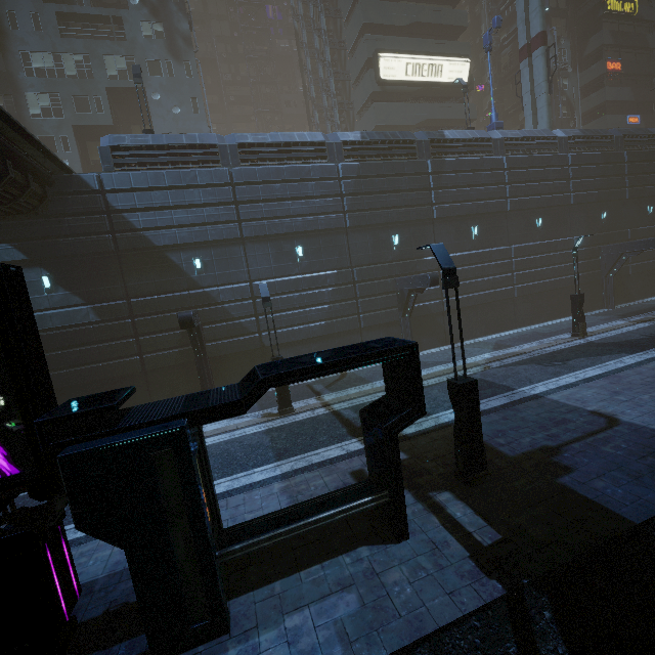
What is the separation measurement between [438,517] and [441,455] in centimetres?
241

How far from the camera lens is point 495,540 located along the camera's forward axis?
602 centimetres

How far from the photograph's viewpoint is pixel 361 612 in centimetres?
509

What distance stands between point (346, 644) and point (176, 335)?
15087mm

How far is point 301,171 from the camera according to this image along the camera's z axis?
59.4 feet

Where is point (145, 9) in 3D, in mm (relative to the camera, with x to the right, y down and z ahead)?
(-15228, -26638, 27453)

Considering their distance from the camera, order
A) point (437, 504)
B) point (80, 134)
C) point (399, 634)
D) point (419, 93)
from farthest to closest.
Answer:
point (419, 93)
point (80, 134)
point (437, 504)
point (399, 634)

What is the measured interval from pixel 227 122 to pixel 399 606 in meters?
63.0

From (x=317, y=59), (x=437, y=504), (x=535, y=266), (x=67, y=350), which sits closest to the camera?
(x=437, y=504)

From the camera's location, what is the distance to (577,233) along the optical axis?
981 inches

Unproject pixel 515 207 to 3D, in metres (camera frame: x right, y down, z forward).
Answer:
(13.02, -8.34, 22.70)

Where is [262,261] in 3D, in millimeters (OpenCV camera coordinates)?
(-3578, -3634, 18031)

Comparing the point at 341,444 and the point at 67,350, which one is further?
the point at 67,350

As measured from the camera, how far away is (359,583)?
18.3 ft

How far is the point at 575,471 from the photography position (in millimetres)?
7566

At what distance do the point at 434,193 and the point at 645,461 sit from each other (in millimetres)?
17512

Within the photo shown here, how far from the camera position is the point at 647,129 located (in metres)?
27.4

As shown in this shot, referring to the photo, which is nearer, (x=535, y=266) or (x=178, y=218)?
(x=178, y=218)

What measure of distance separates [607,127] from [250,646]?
5468 cm

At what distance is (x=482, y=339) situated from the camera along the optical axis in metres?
22.2

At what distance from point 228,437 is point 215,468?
2.21 m

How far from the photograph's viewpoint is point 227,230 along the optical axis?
17.2 meters

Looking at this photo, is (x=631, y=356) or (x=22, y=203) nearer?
(x=22, y=203)
